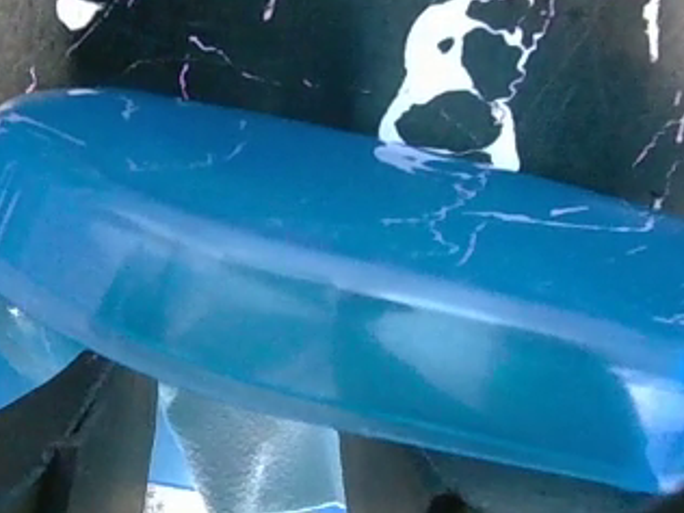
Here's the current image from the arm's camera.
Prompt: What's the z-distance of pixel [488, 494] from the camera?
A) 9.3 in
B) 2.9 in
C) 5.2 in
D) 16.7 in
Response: B) 2.9 in

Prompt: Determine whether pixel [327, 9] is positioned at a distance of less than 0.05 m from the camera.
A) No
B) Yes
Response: A) No

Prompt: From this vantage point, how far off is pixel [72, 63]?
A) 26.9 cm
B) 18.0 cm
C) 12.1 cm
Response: C) 12.1 cm

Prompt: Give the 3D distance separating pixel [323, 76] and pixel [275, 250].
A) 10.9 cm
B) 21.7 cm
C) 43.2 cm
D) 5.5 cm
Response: D) 5.5 cm

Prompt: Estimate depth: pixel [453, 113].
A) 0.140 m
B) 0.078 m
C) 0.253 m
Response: A) 0.140 m

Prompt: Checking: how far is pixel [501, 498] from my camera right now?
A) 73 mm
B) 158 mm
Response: A) 73 mm

